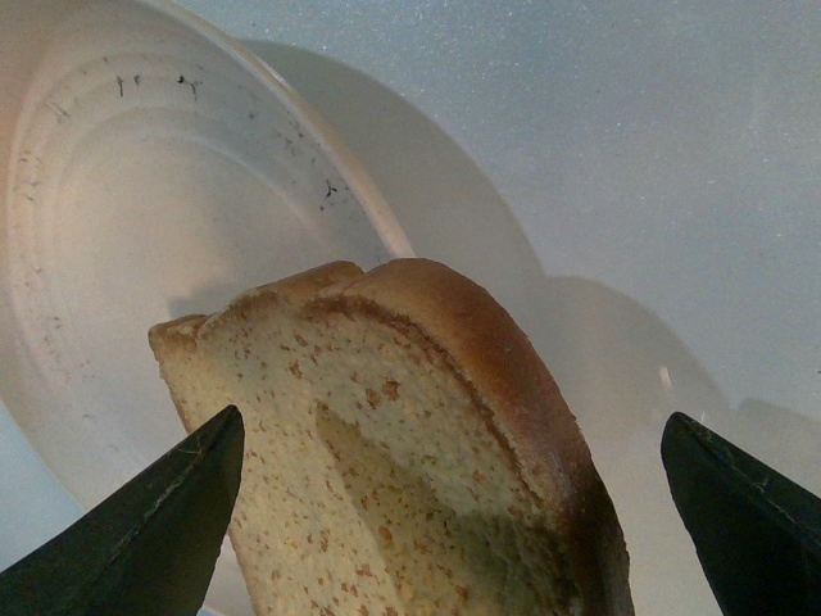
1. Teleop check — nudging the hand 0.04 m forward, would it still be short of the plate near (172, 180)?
Yes.
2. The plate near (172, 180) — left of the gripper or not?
Yes.
